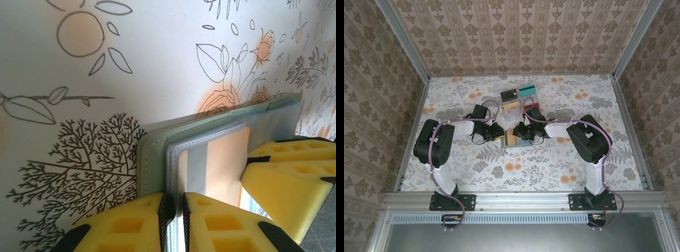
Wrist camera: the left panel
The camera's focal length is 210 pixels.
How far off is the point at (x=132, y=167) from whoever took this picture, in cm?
I'd estimate 8.0 cm.
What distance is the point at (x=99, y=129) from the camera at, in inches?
Depth: 2.6 in.
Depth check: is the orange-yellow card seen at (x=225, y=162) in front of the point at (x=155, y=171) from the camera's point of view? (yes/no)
No
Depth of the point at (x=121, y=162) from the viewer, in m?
I'd say 0.076 m.
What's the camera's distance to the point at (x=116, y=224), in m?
Roughly 0.070 m from the viewpoint.
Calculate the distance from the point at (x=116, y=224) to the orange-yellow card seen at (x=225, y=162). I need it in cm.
Best guess: 6.4 cm.
